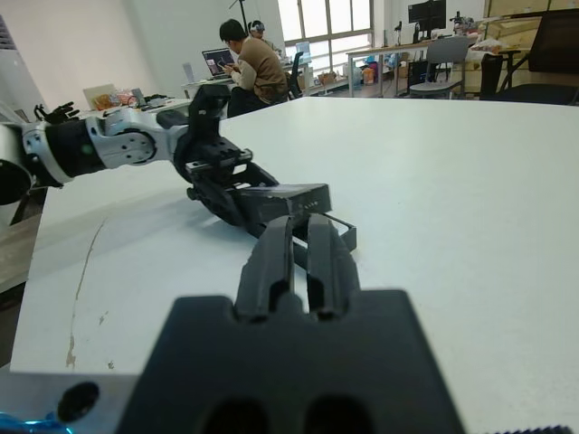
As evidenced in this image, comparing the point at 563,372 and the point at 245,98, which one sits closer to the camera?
the point at 563,372

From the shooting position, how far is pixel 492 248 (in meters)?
0.207

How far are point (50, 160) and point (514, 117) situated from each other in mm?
726

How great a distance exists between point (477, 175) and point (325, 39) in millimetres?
4832

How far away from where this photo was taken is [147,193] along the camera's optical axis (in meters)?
0.419

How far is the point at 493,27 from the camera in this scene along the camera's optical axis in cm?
233.8

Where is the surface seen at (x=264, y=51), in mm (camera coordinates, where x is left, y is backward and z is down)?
(279, -2193, -1483)

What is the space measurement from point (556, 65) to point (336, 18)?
10.985 feet

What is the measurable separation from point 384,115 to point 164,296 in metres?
0.637

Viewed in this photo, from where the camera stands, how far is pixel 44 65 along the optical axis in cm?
250.8

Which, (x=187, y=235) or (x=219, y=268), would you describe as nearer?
(x=219, y=268)

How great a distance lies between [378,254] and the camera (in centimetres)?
21.9

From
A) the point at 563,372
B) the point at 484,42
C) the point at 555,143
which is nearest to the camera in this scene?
the point at 563,372

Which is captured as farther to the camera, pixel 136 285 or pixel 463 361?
pixel 136 285

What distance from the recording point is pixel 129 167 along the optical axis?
0.567 meters

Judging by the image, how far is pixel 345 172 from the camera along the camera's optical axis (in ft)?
1.248

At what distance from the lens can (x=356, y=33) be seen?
14.307ft

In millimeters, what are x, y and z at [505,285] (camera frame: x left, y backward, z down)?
(-136, -176, 35)

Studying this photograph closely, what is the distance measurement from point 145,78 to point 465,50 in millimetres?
3228

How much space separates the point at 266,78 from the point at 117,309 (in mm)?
2491

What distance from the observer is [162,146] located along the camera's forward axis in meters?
0.328

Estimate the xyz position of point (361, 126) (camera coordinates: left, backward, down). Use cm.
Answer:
(-13.9, -59.3, -23.4)

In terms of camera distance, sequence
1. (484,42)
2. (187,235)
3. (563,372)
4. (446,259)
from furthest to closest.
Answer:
(484,42) > (187,235) > (446,259) > (563,372)
